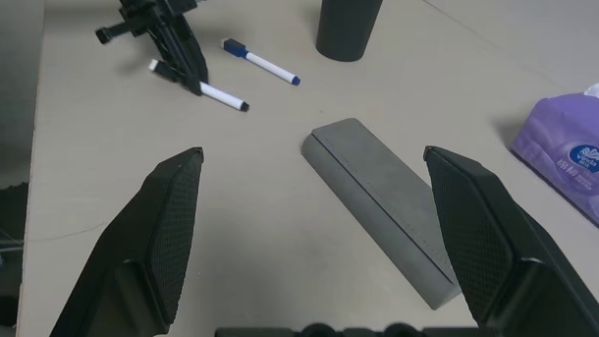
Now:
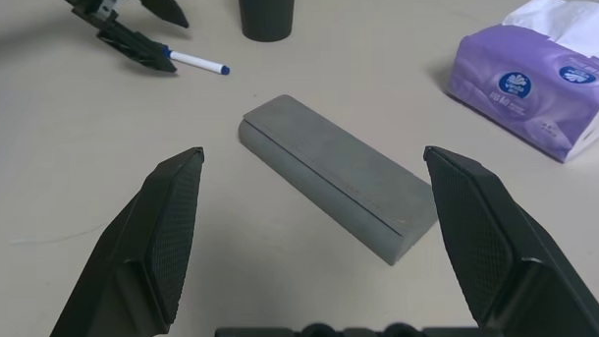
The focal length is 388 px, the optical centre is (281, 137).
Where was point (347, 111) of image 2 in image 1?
[408, 146]
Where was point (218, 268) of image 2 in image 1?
[266, 271]
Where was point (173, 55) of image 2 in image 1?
[248, 56]
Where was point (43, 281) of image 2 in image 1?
hidden
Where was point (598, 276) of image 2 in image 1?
out of view
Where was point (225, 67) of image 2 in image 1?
[296, 77]
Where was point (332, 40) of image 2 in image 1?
[402, 73]
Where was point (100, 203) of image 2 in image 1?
hidden
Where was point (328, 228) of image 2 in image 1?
[376, 257]
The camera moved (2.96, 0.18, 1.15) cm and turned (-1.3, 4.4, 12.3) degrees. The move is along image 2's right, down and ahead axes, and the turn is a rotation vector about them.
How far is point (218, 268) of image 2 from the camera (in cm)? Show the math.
Same point in image 1: (266, 271)
Lens distortion: small
Corrected for the turn = (266, 271) rotated by (1.3, -4.4, -12.3) degrees = (264, 265)
Parallax in x = 264 - 218 = 46 px
Pixels from centre = 264 - 281 = -17 px
Depth = (focal length × move right - pixels from centre × move ahead) / parallax = (388 × 2.96 - (-17) × 1.15) / 46 = (1148.48 - (-19.55)) / 46 = 1168.03 / 46 = 25.4 cm
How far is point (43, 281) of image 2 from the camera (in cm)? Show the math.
Same point in image 1: hidden, so can't triangulate
Estimated depth ≈ 23.7 cm
